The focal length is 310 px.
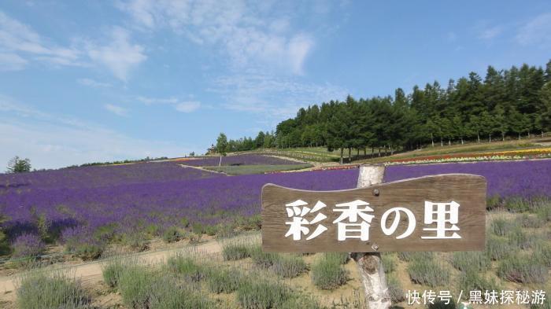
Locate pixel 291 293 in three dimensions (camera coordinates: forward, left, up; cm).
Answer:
(390, -21, -178)

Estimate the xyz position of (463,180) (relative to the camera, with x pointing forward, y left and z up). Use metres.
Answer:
(2.20, -1.35, -0.19)

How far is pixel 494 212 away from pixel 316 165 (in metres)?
35.2

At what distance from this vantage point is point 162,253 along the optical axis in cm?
652

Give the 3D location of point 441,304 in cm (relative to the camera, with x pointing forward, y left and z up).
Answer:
(362, -196, -178)

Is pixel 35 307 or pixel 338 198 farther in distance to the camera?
pixel 35 307

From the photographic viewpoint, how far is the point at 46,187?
21.1m

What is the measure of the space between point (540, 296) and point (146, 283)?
4754mm

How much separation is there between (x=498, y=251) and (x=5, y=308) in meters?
7.23

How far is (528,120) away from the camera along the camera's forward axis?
5153 centimetres

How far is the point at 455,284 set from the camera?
168 inches

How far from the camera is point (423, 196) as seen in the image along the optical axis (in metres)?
2.21

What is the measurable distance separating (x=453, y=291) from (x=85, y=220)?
30.2 ft

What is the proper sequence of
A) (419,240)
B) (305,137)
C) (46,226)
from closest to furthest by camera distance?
(419,240)
(46,226)
(305,137)

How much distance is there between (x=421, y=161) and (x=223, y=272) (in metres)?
30.6

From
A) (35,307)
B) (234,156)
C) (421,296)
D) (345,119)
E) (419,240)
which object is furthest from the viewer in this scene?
(234,156)

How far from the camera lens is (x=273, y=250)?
230 cm

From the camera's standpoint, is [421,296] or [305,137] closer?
[421,296]

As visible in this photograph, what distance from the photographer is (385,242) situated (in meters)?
2.24

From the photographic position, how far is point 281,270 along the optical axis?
15.4 ft

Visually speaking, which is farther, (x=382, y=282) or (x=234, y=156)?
(x=234, y=156)

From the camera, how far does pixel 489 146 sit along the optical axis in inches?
1570

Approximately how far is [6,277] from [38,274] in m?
2.15
